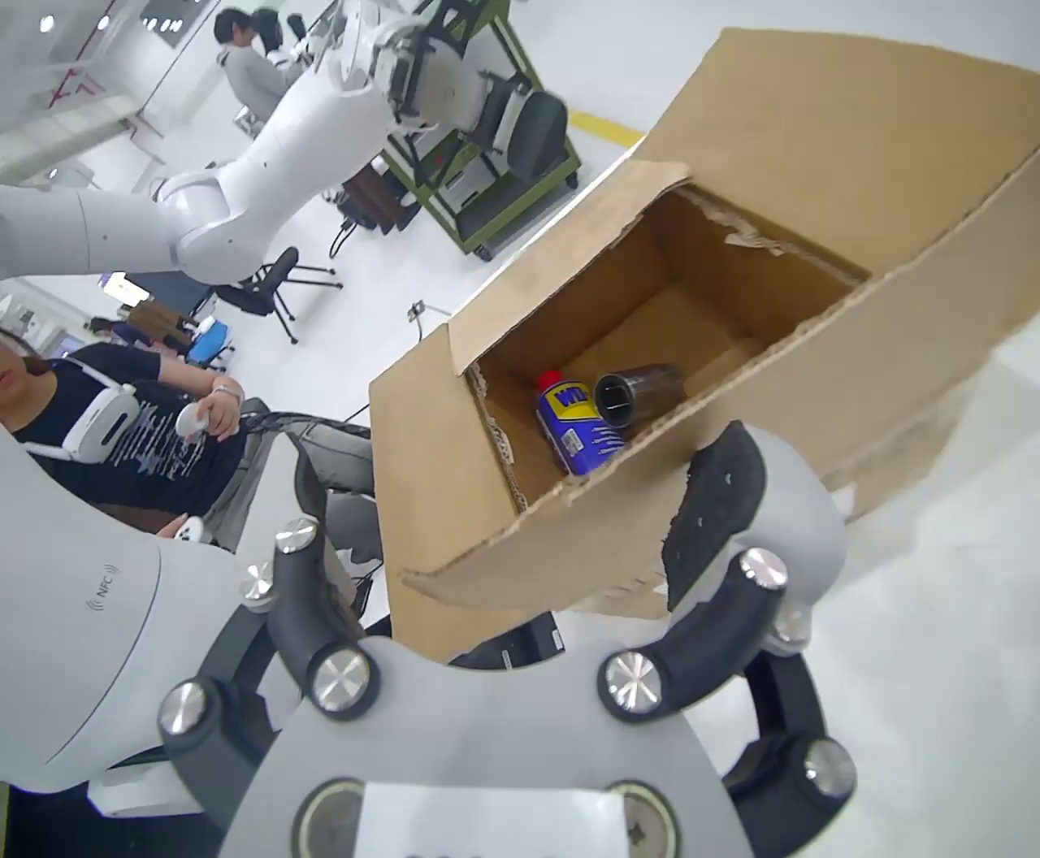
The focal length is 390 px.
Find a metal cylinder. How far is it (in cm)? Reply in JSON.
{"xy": [635, 392], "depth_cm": 33.8}
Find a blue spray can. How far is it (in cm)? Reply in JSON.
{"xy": [581, 434], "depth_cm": 36.3}
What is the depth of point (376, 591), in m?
0.85
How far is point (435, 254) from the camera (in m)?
2.24
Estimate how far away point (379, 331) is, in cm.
218.9
